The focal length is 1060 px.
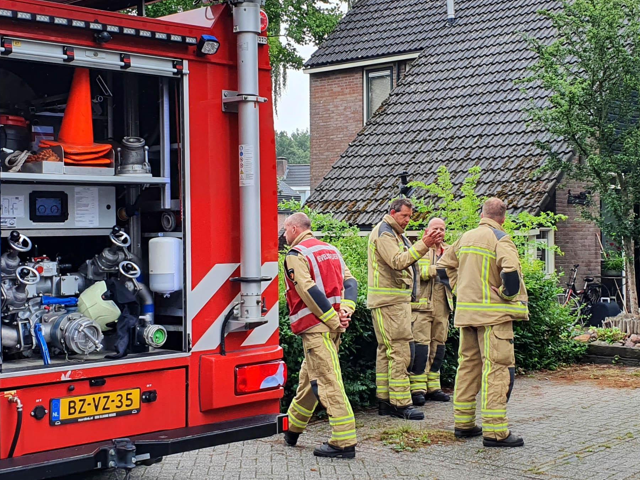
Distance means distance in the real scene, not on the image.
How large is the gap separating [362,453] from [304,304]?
1.23 m

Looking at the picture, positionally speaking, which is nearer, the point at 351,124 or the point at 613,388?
the point at 613,388

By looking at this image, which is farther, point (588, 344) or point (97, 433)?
point (588, 344)

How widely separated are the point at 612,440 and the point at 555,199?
10327mm

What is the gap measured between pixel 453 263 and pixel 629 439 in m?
1.85

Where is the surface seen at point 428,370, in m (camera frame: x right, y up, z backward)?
(0.98, -1.19, -9.82)

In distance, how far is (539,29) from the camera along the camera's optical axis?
20.1 m

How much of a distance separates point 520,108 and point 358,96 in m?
5.58

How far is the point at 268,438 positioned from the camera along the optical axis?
8470mm

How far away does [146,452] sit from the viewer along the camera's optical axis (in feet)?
17.5

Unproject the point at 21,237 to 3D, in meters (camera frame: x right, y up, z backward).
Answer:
(-1.52, 0.01, -5.29)

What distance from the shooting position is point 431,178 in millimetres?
18376

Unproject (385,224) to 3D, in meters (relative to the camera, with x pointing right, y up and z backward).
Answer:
(0.55, 0.13, -9.00)

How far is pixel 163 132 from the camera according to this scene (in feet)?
19.2

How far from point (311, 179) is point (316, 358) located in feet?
56.2

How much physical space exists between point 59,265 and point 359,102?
1794 cm

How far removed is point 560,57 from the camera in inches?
623

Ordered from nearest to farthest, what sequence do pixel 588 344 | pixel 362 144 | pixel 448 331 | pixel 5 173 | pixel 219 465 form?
1. pixel 5 173
2. pixel 219 465
3. pixel 448 331
4. pixel 588 344
5. pixel 362 144

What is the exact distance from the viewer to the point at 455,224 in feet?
39.6

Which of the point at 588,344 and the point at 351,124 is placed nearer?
the point at 588,344

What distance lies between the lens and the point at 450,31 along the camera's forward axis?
22.2 meters

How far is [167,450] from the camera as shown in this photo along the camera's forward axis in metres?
5.41

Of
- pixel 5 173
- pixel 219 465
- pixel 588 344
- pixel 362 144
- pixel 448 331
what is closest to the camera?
pixel 5 173
